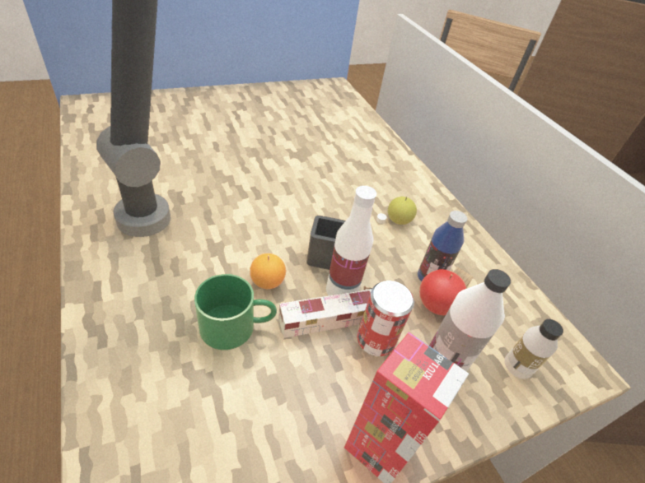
Query: Is the bottle at pixel (444, 245) less than 60 cm from the camera? Return a boolean.
Result: false
Query: What distance is there between the bottle at pixel (444, 245) and the box at pixel (403, 406)?
Result: Around 36.9 cm, point to point.
Query: what is distance of the box at pixel (403, 406) to the camera
Result: I'd say 43.4 cm.
Query: Is pixel (635, 456) nearer the camera than pixel (476, 291), or is it the reverse?
Result: That's pixel (476, 291).
